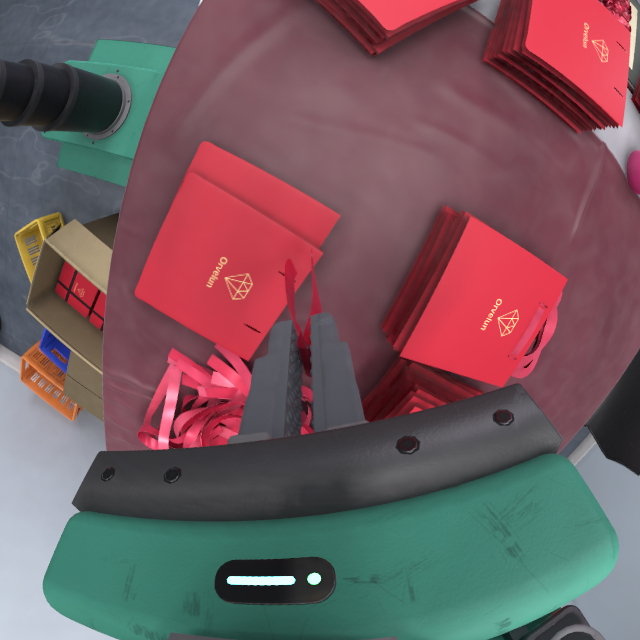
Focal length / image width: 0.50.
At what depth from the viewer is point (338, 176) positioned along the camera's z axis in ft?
0.920

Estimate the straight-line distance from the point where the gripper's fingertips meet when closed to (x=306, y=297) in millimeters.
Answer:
185

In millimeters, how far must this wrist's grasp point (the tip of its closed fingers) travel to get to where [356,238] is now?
185

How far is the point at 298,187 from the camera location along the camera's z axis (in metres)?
0.284

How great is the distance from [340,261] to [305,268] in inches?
1.49

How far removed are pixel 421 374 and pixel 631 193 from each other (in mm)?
421

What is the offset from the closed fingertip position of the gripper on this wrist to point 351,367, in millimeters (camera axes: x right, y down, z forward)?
(17, 9, -47)

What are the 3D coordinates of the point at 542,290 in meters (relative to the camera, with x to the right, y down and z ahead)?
(0.237, -0.031, 0.280)

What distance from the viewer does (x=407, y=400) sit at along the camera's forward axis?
300mm

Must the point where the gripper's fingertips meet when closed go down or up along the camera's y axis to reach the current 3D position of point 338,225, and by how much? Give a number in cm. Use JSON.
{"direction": "up", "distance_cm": 10.0}

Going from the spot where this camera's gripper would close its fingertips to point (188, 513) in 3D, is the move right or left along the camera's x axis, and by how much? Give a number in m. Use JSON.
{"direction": "left", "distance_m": 0.019}

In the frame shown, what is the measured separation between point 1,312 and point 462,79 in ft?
6.704

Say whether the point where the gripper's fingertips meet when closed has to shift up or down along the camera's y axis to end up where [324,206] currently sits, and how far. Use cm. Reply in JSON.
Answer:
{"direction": "up", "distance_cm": 11.4}

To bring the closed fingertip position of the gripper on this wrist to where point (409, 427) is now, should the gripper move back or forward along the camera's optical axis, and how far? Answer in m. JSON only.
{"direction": "back", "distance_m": 0.092}

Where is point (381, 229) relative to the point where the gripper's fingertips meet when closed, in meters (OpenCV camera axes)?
(0.068, -0.098, 0.153)

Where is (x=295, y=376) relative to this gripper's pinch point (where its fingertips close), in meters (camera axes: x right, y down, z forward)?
(-0.003, 0.014, -0.032)

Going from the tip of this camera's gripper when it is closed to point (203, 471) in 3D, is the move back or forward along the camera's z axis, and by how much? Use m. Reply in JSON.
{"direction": "back", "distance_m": 0.093}

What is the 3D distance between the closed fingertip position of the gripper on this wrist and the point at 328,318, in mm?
18

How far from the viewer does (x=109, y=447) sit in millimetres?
446

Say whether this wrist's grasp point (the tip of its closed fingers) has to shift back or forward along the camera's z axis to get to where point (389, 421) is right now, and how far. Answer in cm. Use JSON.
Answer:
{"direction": "back", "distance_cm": 9.0}
